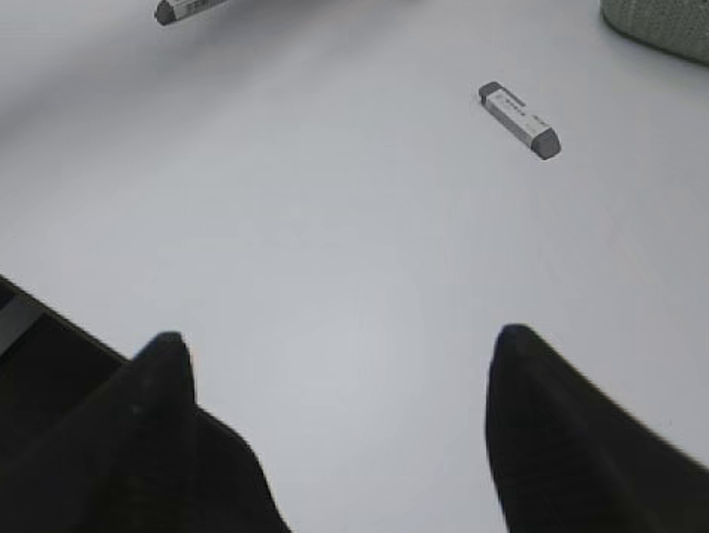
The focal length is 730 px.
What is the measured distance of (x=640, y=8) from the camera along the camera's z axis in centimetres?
48.0

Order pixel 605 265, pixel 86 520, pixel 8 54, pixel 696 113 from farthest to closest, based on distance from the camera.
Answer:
pixel 8 54
pixel 696 113
pixel 605 265
pixel 86 520

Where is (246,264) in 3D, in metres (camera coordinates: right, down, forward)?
(-0.061, -0.001, 0.412)

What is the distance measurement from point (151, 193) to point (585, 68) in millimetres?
298

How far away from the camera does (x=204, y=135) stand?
465 millimetres

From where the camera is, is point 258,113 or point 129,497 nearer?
point 129,497

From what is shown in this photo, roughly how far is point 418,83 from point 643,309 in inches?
8.10

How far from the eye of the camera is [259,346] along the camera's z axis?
1.263 feet

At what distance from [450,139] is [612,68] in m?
0.13

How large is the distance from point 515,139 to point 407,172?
2.90 inches

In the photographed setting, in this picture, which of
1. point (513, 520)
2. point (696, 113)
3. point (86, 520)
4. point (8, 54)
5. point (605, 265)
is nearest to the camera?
point (86, 520)

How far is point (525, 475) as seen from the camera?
10.3 centimetres

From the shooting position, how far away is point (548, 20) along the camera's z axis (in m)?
0.52

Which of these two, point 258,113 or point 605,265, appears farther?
point 258,113

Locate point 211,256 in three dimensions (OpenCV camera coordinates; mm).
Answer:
(-81, -6, 415)

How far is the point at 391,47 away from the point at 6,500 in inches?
18.54

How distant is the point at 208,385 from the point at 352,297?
0.289ft

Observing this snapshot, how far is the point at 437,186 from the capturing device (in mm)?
441

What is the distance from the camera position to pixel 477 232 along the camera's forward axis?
1.382 ft

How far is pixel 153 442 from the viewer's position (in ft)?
0.32

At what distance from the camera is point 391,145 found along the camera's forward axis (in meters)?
0.46

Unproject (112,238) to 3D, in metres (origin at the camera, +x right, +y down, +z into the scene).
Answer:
(-0.139, -0.016, 0.423)
